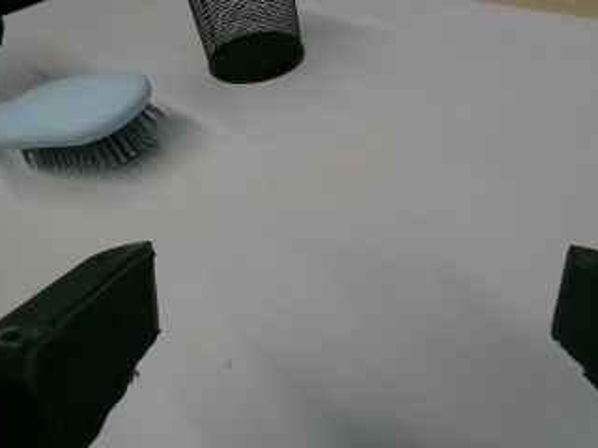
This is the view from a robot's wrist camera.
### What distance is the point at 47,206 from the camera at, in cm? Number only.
26.0

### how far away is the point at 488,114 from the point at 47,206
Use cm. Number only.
28.6

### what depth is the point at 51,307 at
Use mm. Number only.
64

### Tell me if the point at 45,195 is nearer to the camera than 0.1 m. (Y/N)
N

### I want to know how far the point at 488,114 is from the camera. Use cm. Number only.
25.5

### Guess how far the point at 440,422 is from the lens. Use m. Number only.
0.141

